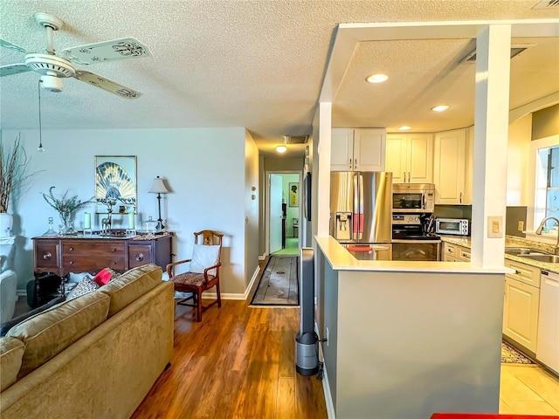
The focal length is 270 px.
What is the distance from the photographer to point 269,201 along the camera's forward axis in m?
6.41

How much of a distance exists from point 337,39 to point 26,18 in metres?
1.73

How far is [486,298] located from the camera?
1.41m

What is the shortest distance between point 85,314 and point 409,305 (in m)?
1.68

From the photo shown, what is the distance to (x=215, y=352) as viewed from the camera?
244 cm

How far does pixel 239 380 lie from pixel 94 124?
358cm

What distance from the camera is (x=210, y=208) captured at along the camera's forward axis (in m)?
3.76

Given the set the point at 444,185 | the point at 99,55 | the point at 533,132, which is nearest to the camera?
the point at 99,55

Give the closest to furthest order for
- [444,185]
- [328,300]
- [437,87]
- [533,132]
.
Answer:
[328,300], [437,87], [533,132], [444,185]

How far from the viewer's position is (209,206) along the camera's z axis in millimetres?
3764

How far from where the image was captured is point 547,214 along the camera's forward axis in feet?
9.08

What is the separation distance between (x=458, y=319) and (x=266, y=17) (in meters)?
1.91

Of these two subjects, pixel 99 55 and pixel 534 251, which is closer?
pixel 99 55

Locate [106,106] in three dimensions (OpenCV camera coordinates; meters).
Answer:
(-1.87, -1.12, 2.88)

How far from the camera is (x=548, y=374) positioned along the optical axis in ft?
6.92

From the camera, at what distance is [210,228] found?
12.4 ft

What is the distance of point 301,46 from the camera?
1.69 meters

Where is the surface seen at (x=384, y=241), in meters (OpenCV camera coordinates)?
(1.33, 0.40, 3.38)

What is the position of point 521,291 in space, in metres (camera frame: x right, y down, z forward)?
(2.08, 0.70, 2.29)

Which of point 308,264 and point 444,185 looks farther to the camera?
point 444,185

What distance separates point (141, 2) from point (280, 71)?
0.98 meters

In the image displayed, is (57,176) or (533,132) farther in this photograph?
(57,176)

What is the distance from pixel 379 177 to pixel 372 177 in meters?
0.09
